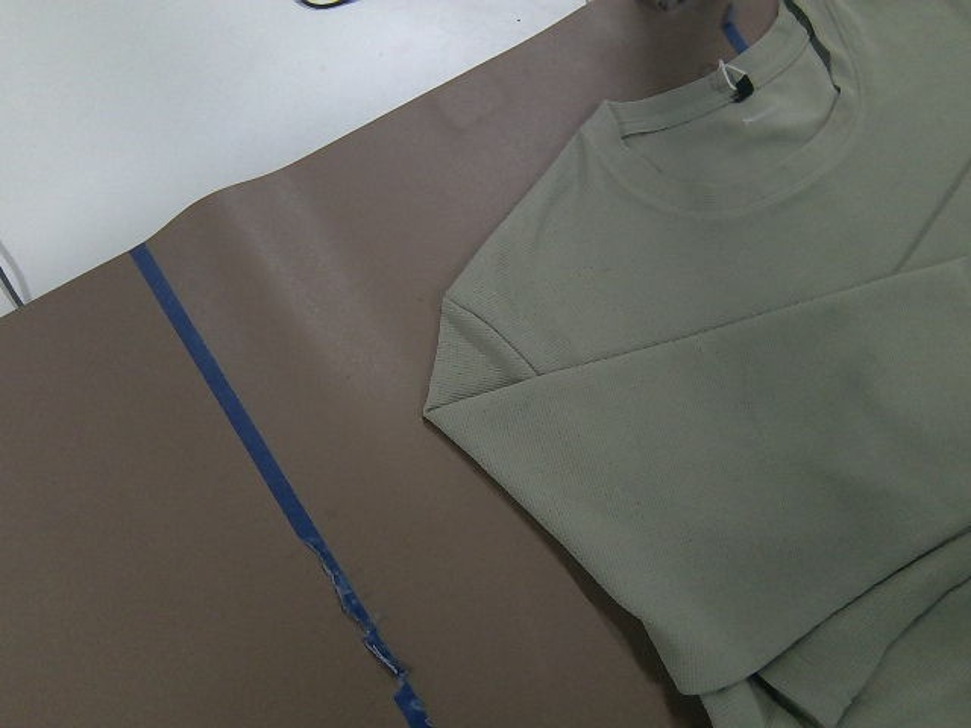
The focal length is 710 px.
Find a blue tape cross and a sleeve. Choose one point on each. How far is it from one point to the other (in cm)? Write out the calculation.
Blue tape cross: at (410, 706), depth ≈ 35.3 cm
Sleeve: at (736, 473), depth ≈ 39.6 cm
Gap across the image ≈ 20.9 cm
Depth gap = 39.6 − 35.3 = 4.3 cm
Straight-line distance = √(gap across the image² + depth gap²) = √(20.9² + 4.3²) = 21.3 cm
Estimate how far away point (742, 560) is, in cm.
38.2
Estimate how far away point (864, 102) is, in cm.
46.9
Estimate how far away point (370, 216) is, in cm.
42.4
